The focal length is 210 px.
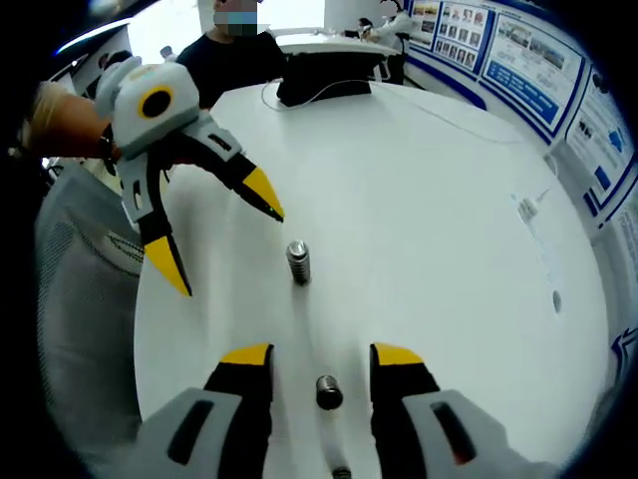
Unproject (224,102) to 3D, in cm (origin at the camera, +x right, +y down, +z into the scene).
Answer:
(-25.0, -36.6, 40.0)

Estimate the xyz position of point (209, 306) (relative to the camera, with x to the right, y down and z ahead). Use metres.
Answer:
(-0.106, 0.057, 0.171)

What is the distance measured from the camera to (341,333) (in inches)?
6.54

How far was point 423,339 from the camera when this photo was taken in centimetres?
16.2

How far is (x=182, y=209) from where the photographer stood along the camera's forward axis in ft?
0.743

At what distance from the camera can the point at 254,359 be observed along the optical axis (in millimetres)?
85

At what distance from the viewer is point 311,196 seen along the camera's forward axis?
23.7 centimetres

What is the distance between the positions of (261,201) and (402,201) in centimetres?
16.6

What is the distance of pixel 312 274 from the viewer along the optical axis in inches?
7.52

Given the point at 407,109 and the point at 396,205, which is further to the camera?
the point at 407,109

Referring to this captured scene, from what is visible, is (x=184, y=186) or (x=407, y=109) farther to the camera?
(x=407, y=109)

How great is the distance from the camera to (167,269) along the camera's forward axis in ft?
0.392

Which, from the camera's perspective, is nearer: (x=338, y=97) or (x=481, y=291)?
(x=481, y=291)

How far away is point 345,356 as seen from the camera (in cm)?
15.6

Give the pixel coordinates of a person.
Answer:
[240, 51]

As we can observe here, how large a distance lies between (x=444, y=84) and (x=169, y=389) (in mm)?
3542

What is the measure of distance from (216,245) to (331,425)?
20.4 centimetres

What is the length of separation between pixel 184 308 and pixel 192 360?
0.170 feet
